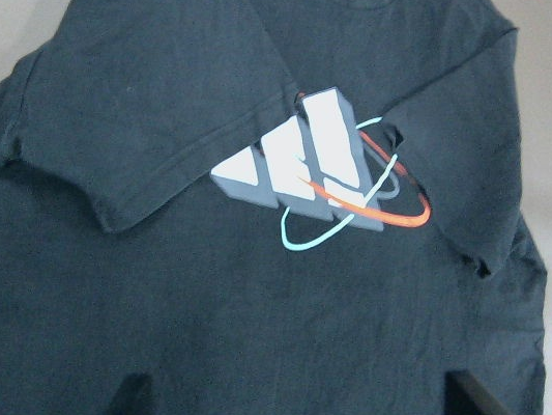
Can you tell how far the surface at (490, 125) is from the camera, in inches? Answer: Close to 18.0 in.
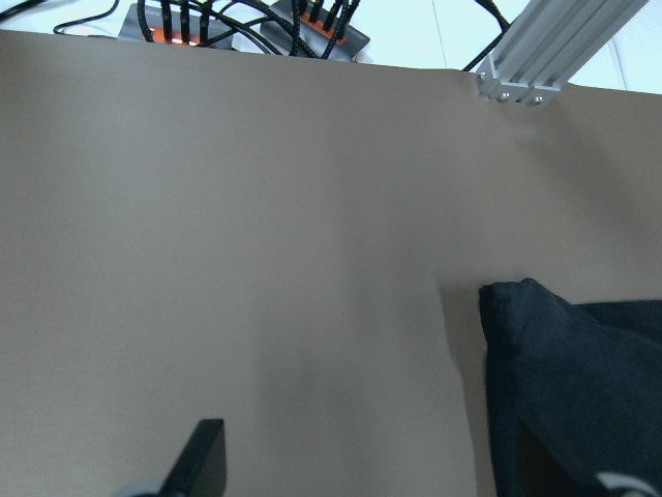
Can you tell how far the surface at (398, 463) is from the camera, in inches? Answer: Close to 10.6 in.
